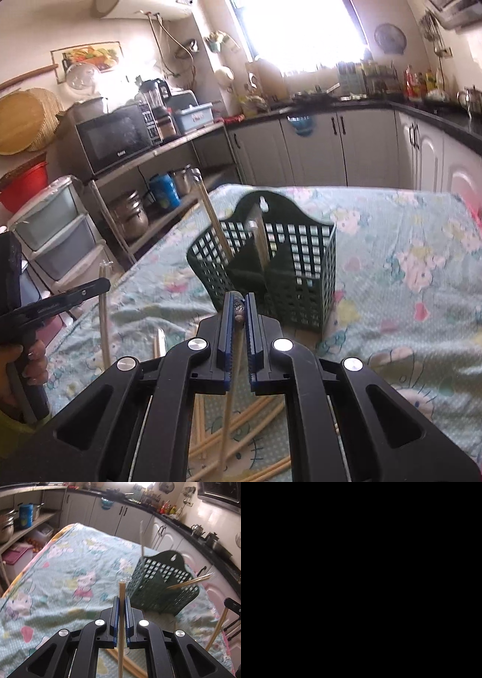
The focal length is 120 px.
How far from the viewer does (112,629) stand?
2.95 inches

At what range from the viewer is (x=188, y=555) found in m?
0.76

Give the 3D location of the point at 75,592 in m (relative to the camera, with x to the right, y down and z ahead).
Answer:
(-0.113, 0.031, 0.274)

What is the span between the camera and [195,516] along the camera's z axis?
1252 mm

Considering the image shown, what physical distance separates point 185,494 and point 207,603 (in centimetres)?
200.2

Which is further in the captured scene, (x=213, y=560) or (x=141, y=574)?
(x=213, y=560)

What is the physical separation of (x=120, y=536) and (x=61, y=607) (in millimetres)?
1574

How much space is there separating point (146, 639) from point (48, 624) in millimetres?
209

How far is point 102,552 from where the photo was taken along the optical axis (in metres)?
0.45

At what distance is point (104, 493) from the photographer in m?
1.37

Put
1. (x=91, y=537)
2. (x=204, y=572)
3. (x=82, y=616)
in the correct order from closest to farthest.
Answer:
(x=82, y=616) < (x=91, y=537) < (x=204, y=572)

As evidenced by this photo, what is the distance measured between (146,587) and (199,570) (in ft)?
2.01

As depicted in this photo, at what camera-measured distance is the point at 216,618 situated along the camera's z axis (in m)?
0.35

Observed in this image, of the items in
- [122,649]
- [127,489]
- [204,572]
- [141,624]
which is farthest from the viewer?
[127,489]

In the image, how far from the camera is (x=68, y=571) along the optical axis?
317mm

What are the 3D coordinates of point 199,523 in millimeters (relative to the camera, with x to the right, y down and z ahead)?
(1087, -746, 1189)

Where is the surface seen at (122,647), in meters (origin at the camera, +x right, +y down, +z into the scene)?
(0.001, 0.078, 0.119)

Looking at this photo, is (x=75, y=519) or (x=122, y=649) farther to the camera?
(x=75, y=519)

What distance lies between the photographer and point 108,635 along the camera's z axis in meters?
0.07

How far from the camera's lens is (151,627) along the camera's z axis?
0.07 metres

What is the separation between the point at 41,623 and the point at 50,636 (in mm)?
36

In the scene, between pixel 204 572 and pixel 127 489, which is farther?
pixel 127 489

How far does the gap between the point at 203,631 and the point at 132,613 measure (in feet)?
1.26
